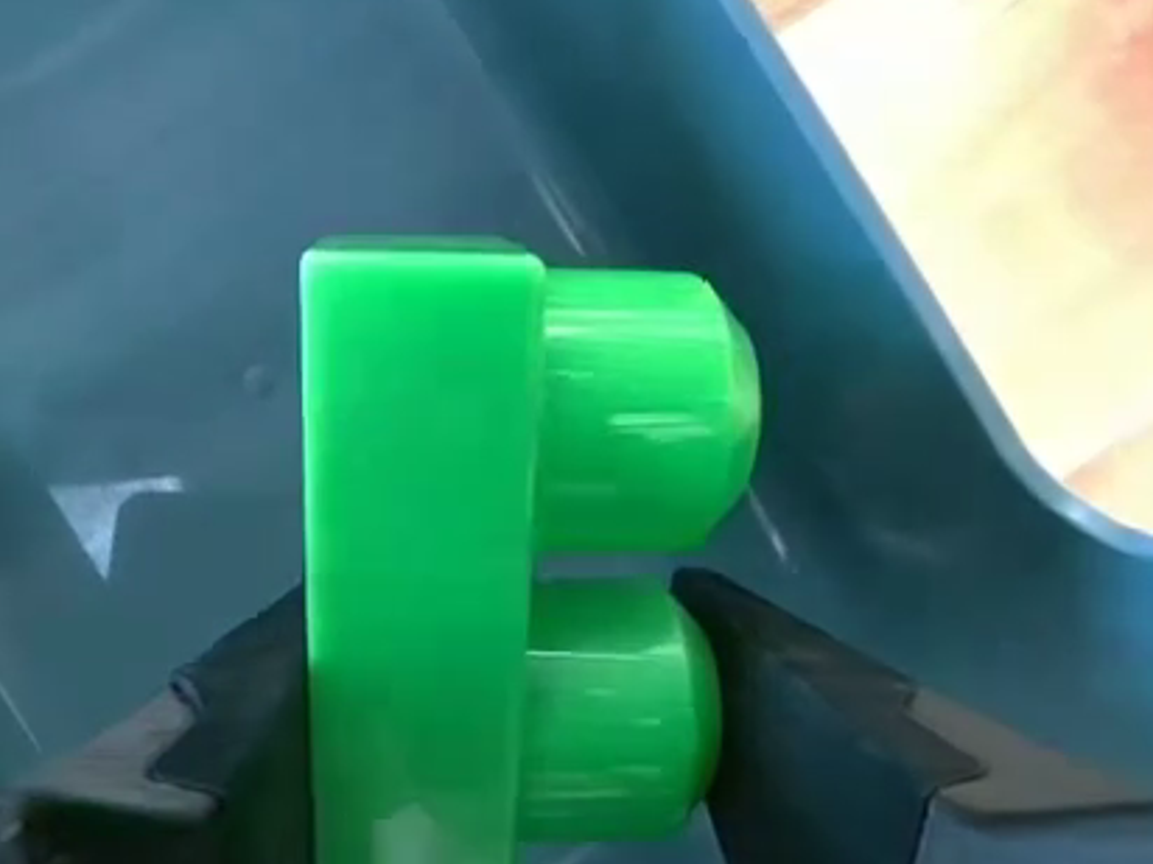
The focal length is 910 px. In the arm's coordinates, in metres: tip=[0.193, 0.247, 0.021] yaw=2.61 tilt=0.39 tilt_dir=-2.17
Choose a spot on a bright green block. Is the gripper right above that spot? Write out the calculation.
Bright green block: pixel (491, 591)
Where the gripper would land: (527, 617)
Offset right in the picture ~ -0.008 m
Offset up in the picture ~ 0.007 m
Picture right, in the arm's axes = (cos(yaw), sin(yaw)) = (cos(2.61), sin(2.61)) = (-0.862, 0.507)
Picture up, in the arm's axes = (-sin(yaw), cos(yaw)) = (-0.507, -0.862)
Move = offset right * picture right + offset up * picture up = -0.008 * (-0.862, 0.507) + 0.007 * (-0.507, -0.862) = (0.003, -0.010) m
New position = tip + move = (0.193, 0.247) + (0.003, -0.010) = (0.196, 0.237) m
Distance to move = sqrt(0.003**2 + (-0.010)**2) = 0.010 m
Lined up (within 0.02 m)? 0.010 < 0.02, so yes
